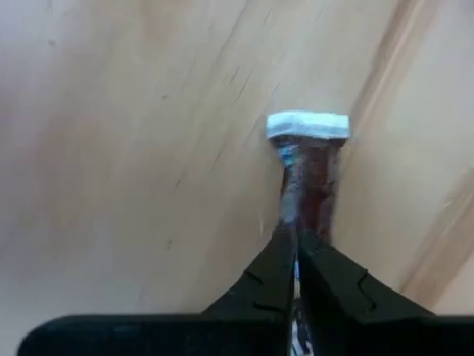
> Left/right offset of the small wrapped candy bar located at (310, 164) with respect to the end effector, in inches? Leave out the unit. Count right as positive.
+0.3
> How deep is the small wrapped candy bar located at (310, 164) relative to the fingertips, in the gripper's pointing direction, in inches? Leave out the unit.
1.1
